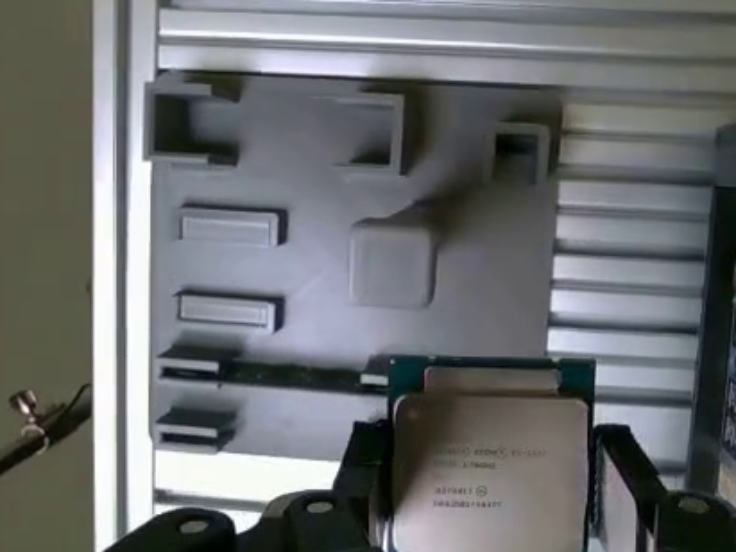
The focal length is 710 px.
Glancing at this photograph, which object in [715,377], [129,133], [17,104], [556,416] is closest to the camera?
[556,416]

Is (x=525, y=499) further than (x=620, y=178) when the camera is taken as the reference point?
No

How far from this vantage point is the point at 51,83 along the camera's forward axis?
1.20 metres

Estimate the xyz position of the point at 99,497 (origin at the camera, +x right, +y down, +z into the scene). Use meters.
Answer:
(-0.150, 0.124, 0.415)

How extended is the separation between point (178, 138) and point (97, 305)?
0.350ft

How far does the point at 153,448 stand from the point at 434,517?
0.31 m

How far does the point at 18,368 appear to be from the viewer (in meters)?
1.28

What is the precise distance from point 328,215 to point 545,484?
250mm

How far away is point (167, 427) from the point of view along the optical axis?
37.6 cm

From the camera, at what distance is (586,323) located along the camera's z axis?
0.36 m

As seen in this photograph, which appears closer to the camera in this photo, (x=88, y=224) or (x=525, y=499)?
(x=525, y=499)

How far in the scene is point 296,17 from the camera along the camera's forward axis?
364 mm

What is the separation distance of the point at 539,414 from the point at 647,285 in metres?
0.25

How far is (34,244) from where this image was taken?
124.4 cm

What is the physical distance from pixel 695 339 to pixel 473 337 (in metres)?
0.12

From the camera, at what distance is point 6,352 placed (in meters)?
1.28

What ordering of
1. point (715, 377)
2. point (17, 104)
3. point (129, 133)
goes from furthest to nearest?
point (17, 104), point (129, 133), point (715, 377)

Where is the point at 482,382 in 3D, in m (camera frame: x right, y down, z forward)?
(0.023, 0.021, 0.141)

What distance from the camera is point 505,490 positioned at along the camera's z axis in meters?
0.14

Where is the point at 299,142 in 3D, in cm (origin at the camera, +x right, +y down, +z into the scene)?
(-3.4, -6.9, 36.6)

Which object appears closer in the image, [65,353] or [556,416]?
[556,416]

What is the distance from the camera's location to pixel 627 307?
0.36 metres

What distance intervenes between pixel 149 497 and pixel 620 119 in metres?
0.33
